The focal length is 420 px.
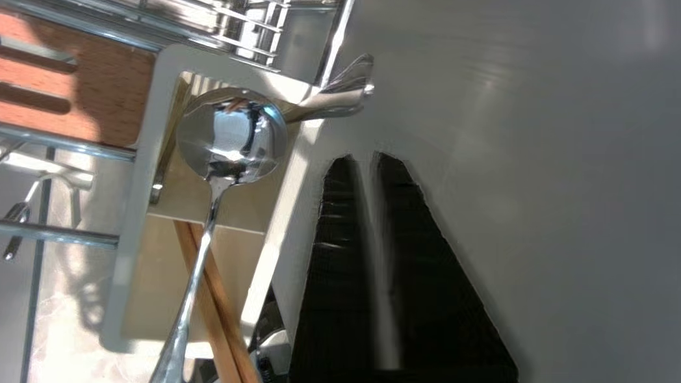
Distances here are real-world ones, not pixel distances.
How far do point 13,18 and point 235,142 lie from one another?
0.095 meters

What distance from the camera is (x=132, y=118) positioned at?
0.604ft

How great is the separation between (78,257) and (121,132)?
74.8 centimetres

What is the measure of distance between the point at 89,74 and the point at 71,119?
0.069 feet

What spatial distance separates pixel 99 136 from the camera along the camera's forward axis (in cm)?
18.2

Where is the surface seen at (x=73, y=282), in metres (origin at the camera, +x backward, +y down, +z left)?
(-0.817, 0.180, 0.528)

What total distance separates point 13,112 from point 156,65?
0.060 metres

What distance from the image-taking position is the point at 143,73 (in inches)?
7.07

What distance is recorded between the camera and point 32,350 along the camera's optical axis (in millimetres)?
809

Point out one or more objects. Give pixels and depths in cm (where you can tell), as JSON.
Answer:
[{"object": "long slim handle", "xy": [222, 147]}, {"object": "wooden slotted insert", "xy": [13, 81], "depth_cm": 16.5}, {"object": "white plastic cutlery holder", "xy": [144, 167], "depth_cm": 19.3}]

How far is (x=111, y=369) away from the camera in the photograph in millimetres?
868

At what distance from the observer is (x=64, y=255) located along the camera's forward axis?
30.97 inches

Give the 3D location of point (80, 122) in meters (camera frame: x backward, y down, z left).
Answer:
(-0.178, -0.030, 0.112)

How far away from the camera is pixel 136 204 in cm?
20.5

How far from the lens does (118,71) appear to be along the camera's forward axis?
0.176 meters
